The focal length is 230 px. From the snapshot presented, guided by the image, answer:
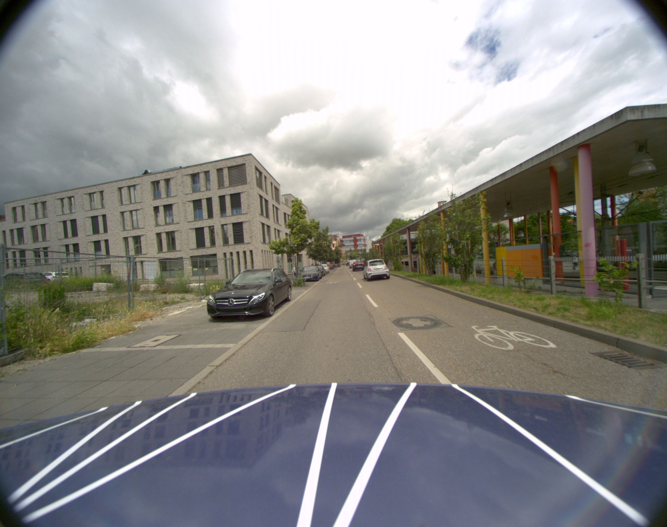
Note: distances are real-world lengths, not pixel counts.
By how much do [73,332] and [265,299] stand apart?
4248 millimetres

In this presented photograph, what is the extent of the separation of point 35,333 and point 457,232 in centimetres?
1254

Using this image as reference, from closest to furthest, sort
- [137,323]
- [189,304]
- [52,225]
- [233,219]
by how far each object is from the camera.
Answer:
[137,323] → [189,304] → [233,219] → [52,225]

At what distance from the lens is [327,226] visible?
33686 millimetres

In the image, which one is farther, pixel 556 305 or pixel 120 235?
pixel 120 235

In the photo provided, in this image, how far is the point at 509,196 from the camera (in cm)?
1460

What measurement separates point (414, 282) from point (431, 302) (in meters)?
5.02

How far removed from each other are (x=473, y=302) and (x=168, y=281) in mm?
15661

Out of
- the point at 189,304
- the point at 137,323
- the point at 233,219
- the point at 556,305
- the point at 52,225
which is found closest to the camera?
the point at 556,305

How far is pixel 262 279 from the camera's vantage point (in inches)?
389

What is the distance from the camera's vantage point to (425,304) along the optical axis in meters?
8.21

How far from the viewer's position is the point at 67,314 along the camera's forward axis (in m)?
6.92

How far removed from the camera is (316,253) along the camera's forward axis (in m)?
33.9

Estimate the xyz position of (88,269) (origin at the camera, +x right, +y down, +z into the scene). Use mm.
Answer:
(-34339, 525, 32711)

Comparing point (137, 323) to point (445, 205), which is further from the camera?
point (445, 205)

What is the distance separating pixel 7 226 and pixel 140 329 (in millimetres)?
54559

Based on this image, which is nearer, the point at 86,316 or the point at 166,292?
the point at 86,316

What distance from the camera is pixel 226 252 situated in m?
27.7

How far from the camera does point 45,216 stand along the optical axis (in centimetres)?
3451

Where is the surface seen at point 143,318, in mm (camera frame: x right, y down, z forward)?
(-5963, 1629, 7310)

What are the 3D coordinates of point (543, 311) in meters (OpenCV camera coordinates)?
(5.06, 1.10, 5.70)

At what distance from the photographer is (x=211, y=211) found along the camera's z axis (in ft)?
92.7

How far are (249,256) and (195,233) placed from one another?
26.0ft
